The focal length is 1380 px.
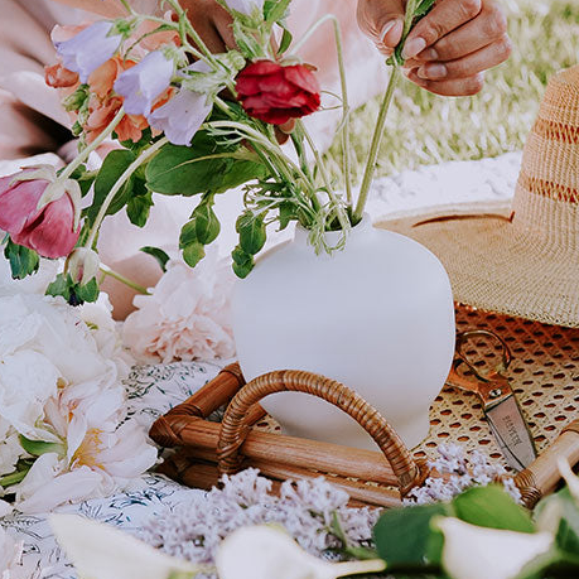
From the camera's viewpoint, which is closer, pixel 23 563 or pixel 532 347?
pixel 23 563

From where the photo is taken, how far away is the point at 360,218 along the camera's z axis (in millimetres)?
1181

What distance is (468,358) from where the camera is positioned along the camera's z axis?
4.60 ft

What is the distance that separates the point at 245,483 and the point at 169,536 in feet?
0.22

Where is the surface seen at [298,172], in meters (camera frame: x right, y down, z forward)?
(0.01, -0.10, 1.14)

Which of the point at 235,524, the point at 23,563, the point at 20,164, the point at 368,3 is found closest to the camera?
the point at 235,524

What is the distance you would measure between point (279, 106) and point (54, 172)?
202 millimetres

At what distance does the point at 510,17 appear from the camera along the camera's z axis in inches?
113

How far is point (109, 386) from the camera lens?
4.16ft

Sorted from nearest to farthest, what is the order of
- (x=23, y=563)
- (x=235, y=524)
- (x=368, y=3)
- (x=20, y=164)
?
(x=235, y=524)
(x=23, y=563)
(x=368, y=3)
(x=20, y=164)

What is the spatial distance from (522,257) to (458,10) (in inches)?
13.0

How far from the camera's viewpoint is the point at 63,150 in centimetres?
195

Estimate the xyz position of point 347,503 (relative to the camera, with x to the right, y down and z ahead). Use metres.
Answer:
(0.05, 0.17, 1.13)

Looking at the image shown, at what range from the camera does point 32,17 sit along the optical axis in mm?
1972

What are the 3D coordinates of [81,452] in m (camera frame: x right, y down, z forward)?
(-0.19, 0.15, 1.25)

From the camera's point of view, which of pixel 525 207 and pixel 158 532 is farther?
pixel 525 207

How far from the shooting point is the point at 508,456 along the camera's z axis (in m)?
1.22

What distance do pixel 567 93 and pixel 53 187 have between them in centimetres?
62

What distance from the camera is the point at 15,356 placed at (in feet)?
3.93

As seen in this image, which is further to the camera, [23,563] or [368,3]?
[368,3]

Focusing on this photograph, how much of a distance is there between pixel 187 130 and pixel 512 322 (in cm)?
60

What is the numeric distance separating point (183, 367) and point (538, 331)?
379 mm

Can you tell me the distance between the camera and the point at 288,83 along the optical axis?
3.23 ft
